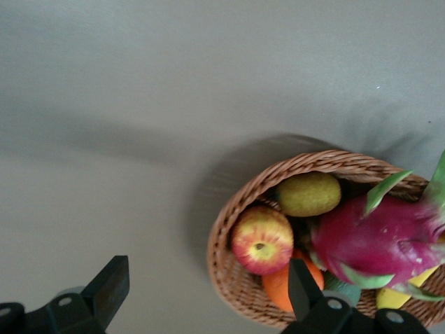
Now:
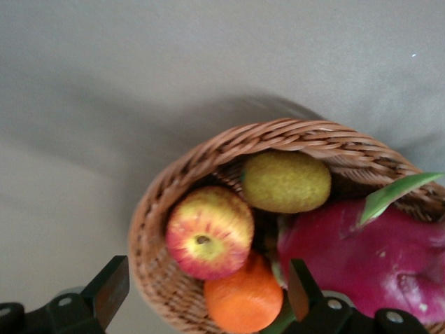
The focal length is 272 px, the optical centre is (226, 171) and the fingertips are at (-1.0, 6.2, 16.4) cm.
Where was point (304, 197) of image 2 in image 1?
[324, 202]
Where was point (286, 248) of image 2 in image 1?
[319, 240]
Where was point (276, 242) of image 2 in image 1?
[310, 238]
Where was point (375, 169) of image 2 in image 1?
[368, 174]
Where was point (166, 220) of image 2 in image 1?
[229, 237]
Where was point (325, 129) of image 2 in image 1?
[330, 155]
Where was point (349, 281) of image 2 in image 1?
[366, 253]
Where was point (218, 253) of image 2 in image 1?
[273, 253]
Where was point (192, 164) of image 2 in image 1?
[246, 196]
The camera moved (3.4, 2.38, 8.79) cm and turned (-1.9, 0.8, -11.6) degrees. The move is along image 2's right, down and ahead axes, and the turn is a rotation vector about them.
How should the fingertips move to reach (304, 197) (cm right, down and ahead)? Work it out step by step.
Match in image 1: (324, 202)
Lens distortion: small, but the parallax is too slight for a reliable depth
Depth ~ 18.9 cm
Right of the camera = (x - centre x) * depth / focal length = (304 - 226) * 18.9 / 272 = 5.4 cm
Down from the camera = (y - centre y) * depth / focal length = (197 - 171) * 18.9 / 272 = 1.8 cm
From the fingertips = (right, down, depth) - fingertips = (5.4, 1.8, 18.9) - (-1.0, 6.2, 16.4) = (6.4, -4.4, 2.5) cm
Is that point where the fingertips would close? no
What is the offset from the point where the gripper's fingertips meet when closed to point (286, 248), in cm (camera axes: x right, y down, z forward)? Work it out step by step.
Match in image 1: (319, 240)
Lens distortion: small, but the parallax is too slight for a reliable depth
Depth ~ 21.5 cm
Right of the camera = (x - centre x) * depth / focal length = (286 - 226) * 21.5 / 272 = 4.7 cm
Down from the camera = (y - centre y) * depth / focal length = (248 - 171) * 21.5 / 272 = 6.1 cm
From the fingertips = (right, down, depth) - fingertips = (4.7, 6.1, 21.5) - (-1.0, 6.2, 16.4) = (5.7, -0.1, 5.1) cm
Is that point where the fingertips would close? no
